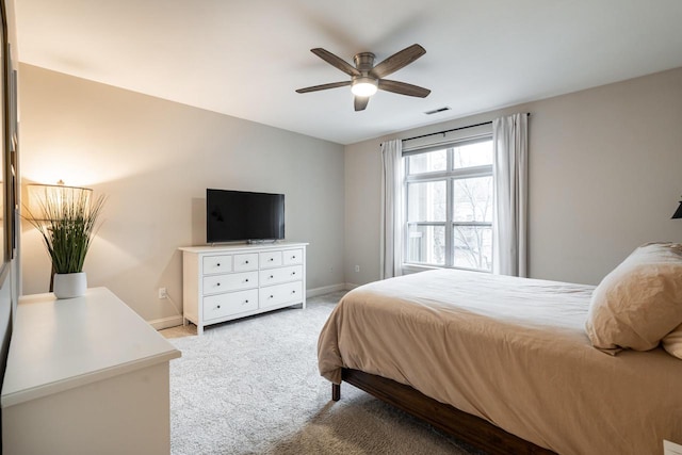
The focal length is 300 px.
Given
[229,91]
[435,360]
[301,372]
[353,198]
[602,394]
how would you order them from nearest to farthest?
[602,394] → [435,360] → [301,372] → [229,91] → [353,198]

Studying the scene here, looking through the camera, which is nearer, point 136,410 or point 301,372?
point 136,410

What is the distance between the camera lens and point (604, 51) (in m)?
2.48

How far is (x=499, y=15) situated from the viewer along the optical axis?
81.0 inches

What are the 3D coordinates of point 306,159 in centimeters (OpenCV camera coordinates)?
(-56, -110, 491)

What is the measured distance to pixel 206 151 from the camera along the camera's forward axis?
3.79 metres

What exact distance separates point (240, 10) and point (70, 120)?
2.15 metres

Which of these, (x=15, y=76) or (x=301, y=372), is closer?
(x=15, y=76)

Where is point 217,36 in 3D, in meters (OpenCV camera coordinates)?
(-0.92, -1.43, 2.28)

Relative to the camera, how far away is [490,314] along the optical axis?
1.58m

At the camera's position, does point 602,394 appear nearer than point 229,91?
Yes

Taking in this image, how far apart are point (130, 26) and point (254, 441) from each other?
2.85 metres

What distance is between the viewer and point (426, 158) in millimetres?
4594

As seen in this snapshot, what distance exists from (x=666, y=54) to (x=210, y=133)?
455 cm

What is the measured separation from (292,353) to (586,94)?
158 inches

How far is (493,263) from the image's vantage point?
372 cm

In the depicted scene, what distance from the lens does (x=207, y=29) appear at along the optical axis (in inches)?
86.4

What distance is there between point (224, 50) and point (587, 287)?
3.35m

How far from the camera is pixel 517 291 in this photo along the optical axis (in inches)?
84.0

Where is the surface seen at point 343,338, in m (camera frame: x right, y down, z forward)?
(0.02, 0.73, 2.02)

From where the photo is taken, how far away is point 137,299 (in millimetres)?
3301

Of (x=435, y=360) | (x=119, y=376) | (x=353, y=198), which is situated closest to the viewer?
(x=119, y=376)

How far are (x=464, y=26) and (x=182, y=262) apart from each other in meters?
3.62
